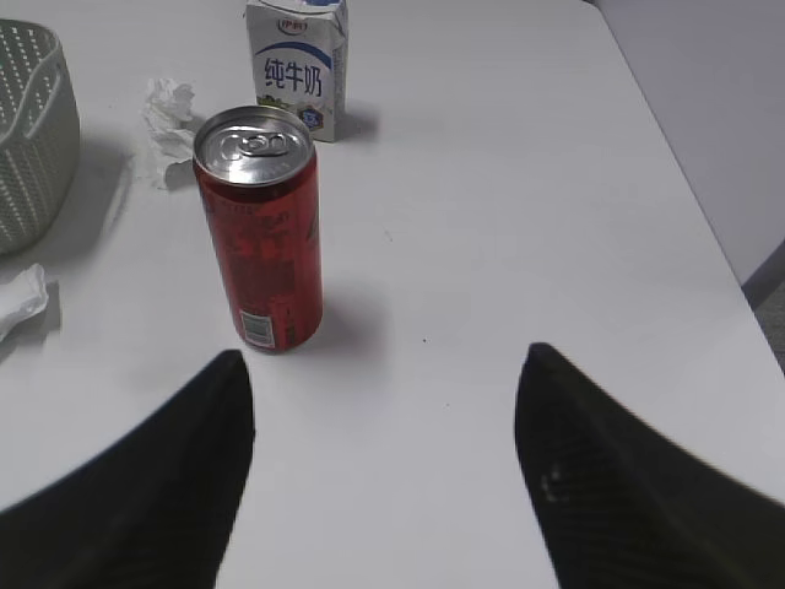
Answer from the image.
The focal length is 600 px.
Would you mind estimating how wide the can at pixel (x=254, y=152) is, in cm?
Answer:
5.0 centimeters.
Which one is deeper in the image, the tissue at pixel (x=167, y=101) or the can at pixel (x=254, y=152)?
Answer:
The tissue.
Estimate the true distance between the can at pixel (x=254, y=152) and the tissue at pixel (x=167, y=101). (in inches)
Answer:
9.2 inches.
